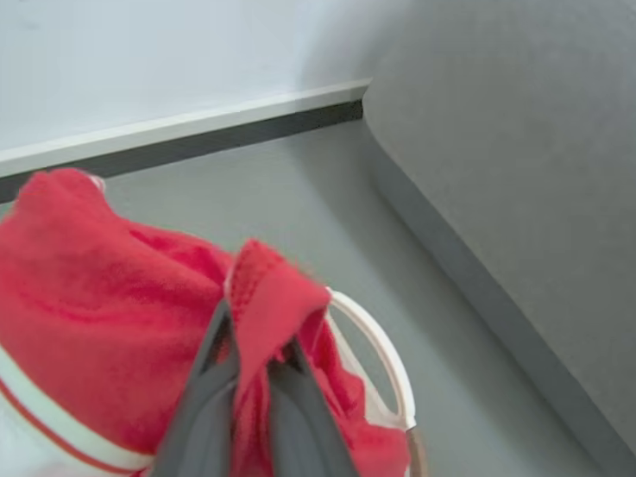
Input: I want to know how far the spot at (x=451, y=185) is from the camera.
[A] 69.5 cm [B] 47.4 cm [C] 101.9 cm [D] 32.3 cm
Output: B
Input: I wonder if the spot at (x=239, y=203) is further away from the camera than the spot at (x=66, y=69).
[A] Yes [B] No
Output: A
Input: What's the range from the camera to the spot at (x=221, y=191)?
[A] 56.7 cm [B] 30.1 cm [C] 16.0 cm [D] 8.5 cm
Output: A
